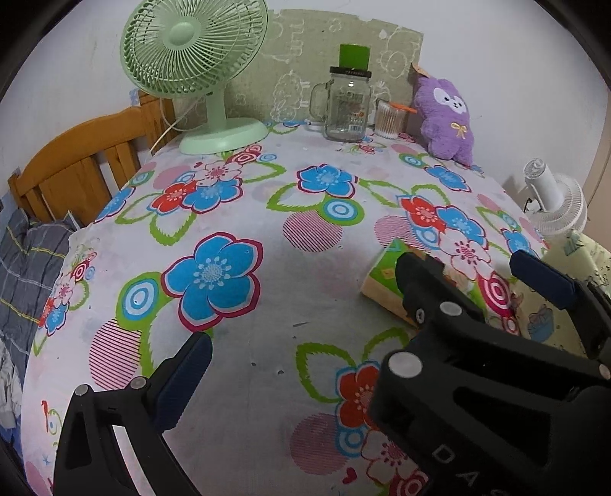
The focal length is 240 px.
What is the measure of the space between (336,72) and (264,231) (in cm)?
31.3

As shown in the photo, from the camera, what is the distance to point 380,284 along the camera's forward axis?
14.9 cm

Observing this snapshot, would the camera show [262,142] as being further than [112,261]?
Yes

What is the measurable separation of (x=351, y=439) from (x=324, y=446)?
0.052 feet

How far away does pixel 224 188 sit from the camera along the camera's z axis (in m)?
0.259

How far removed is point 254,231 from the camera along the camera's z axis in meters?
0.210

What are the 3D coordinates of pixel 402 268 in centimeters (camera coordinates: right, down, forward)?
(4.3, 0.1, 10.2)

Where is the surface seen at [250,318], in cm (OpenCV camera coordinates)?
(-3.9, 3.5, 15.4)

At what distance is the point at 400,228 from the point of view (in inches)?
8.83

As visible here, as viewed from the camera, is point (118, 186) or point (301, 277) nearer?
point (301, 277)

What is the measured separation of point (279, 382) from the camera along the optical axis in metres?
0.127

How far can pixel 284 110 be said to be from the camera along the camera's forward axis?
17.61 inches

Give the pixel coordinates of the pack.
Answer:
(384, 277)

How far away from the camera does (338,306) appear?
16.3 cm

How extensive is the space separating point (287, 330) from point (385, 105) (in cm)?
47.5

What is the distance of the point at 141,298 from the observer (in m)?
0.156

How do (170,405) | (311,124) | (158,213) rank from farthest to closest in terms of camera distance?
(311,124), (158,213), (170,405)

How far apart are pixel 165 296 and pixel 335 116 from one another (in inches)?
14.66
